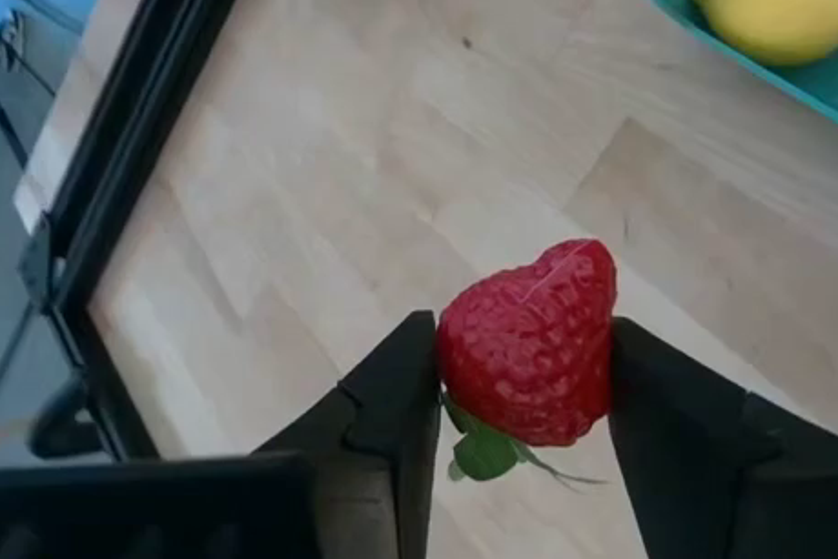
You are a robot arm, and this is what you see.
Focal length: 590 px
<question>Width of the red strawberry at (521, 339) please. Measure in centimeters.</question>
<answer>Approximately 2.8 centimeters.</answer>
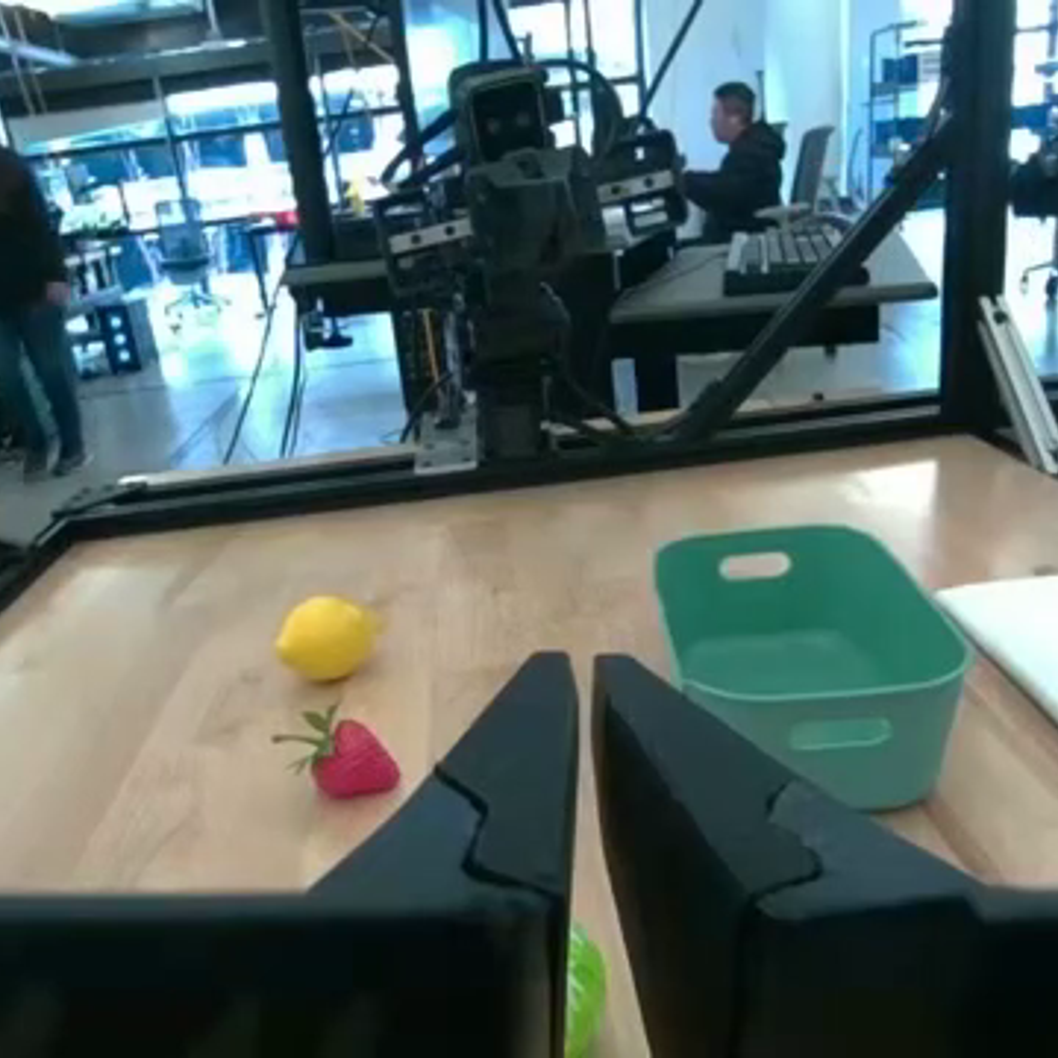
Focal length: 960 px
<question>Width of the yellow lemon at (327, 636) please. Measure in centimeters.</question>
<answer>Approximately 4.5 centimeters.</answer>
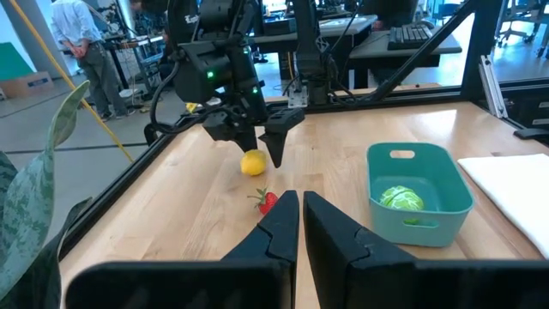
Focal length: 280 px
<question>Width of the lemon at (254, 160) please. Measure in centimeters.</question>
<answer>Approximately 4.4 centimeters.</answer>
